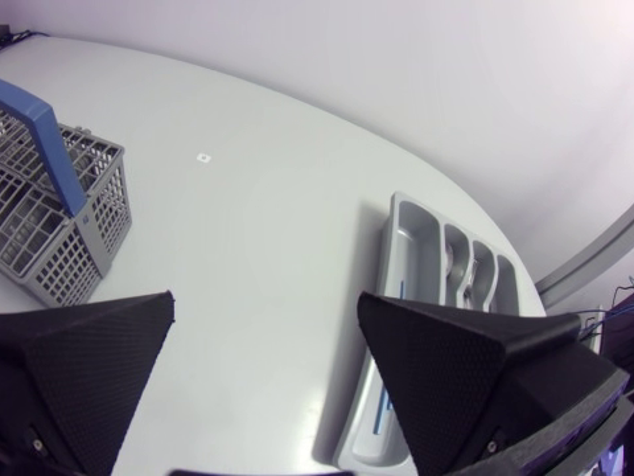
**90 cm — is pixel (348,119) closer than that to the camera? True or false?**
true

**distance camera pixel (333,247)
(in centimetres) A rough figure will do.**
~40 cm

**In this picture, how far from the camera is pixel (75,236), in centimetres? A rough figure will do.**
~18 cm

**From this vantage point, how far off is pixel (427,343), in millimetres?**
~68 mm

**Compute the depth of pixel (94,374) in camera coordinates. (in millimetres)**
~48 mm

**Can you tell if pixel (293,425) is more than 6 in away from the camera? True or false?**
true

